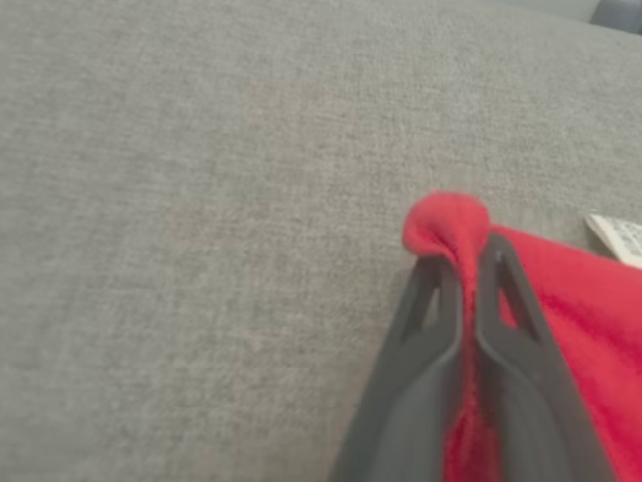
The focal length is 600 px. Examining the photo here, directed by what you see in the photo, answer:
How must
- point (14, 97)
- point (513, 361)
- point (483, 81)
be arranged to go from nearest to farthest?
point (513, 361) < point (14, 97) < point (483, 81)

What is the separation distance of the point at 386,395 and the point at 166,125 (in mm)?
89

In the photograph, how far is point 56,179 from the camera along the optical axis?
0.421 feet

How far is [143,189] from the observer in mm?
128

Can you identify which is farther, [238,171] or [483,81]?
[483,81]

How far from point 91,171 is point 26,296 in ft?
0.095

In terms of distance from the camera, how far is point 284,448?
0.323 feet

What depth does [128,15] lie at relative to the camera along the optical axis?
6.53 inches

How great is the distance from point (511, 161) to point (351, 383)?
0.239 feet

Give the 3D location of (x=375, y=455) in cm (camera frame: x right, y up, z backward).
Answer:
(0.6, -2.4, -6.7)

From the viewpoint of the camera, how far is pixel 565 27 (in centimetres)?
20.0

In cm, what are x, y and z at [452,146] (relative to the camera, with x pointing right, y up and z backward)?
(3.3, 2.3, -14.6)

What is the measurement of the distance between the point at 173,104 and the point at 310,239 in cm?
4.8

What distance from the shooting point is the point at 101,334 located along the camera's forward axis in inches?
4.27

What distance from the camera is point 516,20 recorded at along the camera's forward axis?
7.71 inches

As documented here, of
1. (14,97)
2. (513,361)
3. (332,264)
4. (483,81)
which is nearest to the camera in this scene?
(513,361)

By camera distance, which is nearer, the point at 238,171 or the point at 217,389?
the point at 217,389

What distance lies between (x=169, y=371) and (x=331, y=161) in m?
0.057

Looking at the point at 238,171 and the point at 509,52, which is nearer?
the point at 238,171

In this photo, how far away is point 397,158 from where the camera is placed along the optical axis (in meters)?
0.141

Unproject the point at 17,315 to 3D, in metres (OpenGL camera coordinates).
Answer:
(-0.047, -0.012, -0.110)

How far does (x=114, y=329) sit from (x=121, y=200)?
28 mm

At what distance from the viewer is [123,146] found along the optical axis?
0.135 m
